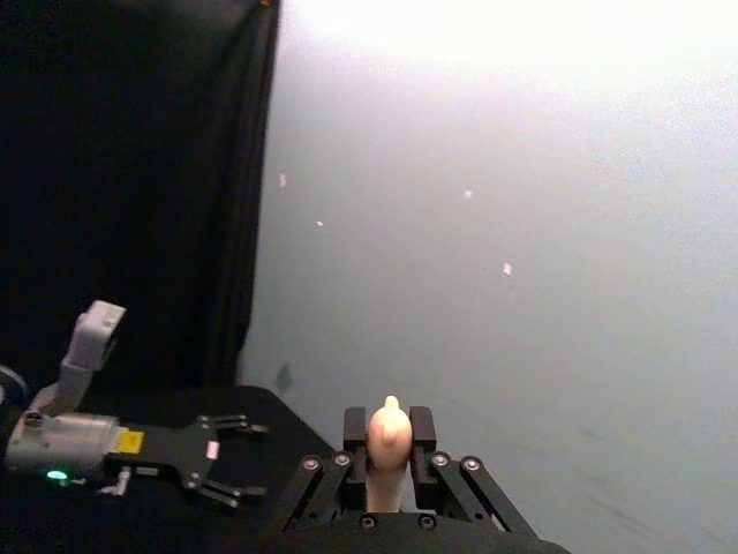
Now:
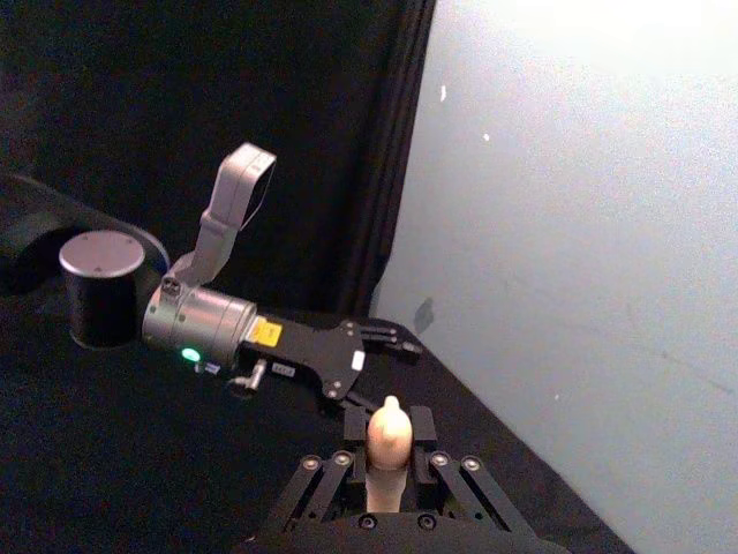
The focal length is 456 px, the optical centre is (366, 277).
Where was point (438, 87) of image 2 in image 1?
[278, 174]
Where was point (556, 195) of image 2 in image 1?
[373, 277]
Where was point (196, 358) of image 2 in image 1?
[63, 477]
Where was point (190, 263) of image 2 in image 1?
[52, 398]
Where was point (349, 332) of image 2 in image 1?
[204, 425]
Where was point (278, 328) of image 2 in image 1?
[139, 435]
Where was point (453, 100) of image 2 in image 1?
[291, 188]
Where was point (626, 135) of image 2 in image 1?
[413, 235]
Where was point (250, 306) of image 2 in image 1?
[112, 420]
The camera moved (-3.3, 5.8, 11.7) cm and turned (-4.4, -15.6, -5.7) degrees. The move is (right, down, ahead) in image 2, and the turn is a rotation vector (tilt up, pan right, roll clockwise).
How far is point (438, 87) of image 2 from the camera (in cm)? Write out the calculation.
Match in image 1: (278, 174)
Lens distortion: small
Corrected for the turn = (278, 174) rotated by (4.4, 15.6, 5.7) degrees = (415, 136)
Shift in y = 136 - 87 = 49 px
Pixels from centre = 136 - 277 = -141 px
Depth = (focal length * move down - pixels from centre * move ahead) / shift = (456 * 5.8 - (-141) * 11.7) / 49 = (2644.8 - (-1649.7)) / 49 = 4294.5 / 49 = 87.6 cm
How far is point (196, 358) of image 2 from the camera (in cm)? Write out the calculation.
Match in image 1: (63, 477)
Lens distortion: small
Corrected for the turn = (63, 477) rotated by (4.4, 15.6, 5.7) degrees = (210, 394)
Shift in y = 394 - 358 = 36 px
Pixels from centre = 394 - 277 = 117 px
Depth = (focal length * move down - pixels from centre * move ahead) / shift = (456 * 5.8 - 117 * 11.7) / 36 = (2644.8 - 1368.9) / 36 = 1275.9 / 36 = 35.4 cm
